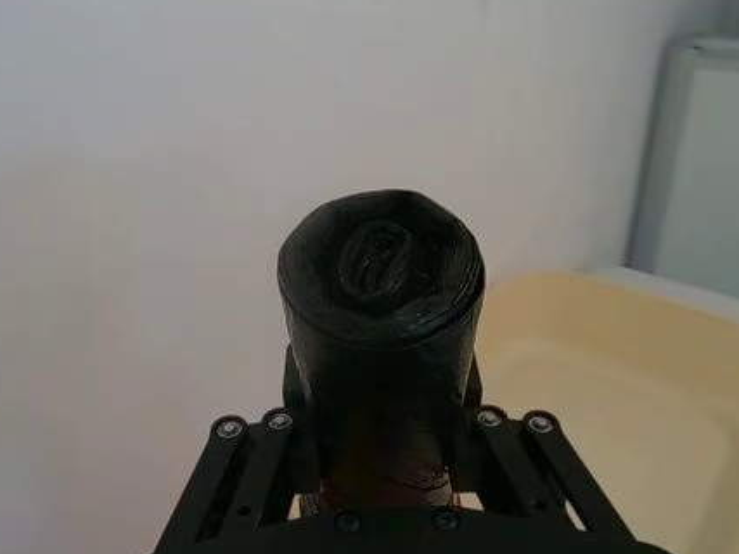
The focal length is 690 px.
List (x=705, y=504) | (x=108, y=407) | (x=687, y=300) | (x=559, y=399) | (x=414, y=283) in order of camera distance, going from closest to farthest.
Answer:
(x=414, y=283) < (x=108, y=407) < (x=705, y=504) < (x=559, y=399) < (x=687, y=300)

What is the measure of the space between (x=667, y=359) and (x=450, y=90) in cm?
30.1

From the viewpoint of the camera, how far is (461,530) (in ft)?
0.360

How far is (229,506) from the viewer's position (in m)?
0.135

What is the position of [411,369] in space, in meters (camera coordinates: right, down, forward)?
(0.008, 0.017, 0.128)

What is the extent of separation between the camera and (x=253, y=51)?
1.016ft

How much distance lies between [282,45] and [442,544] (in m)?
0.268

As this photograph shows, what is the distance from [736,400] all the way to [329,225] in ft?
1.712

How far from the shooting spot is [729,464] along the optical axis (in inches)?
19.56

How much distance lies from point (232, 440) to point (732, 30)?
110.0 centimetres

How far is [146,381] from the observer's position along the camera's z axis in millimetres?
307

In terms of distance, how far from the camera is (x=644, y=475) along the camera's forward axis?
49.1cm

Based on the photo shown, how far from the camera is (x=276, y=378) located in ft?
1.248

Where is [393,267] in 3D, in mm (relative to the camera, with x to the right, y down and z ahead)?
(5, -2, 129)

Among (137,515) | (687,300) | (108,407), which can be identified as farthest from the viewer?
(687,300)

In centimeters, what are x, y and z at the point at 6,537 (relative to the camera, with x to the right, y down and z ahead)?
(-14.6, 10.5, 26.8)

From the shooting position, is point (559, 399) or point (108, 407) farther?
point (559, 399)

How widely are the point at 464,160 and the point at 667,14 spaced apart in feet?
1.445

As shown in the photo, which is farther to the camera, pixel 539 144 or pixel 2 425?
pixel 539 144

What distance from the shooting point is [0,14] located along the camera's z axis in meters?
0.221

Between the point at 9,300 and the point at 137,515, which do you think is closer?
the point at 9,300

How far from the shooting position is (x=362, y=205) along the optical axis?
0.444 ft
